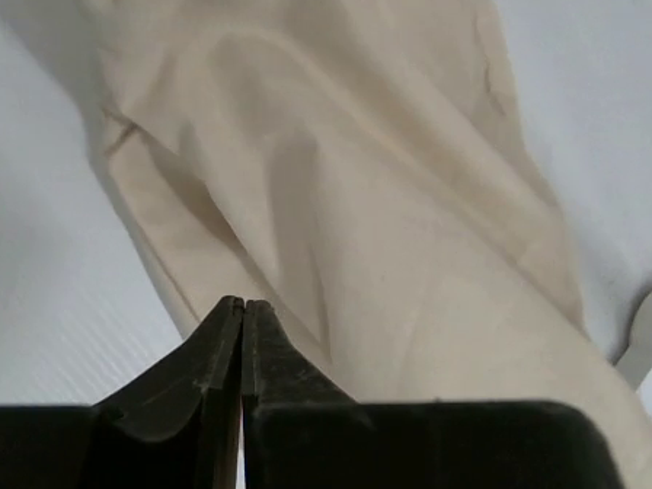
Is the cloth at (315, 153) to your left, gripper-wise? Nope.
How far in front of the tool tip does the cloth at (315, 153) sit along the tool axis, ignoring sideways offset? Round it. 0.08 meters.
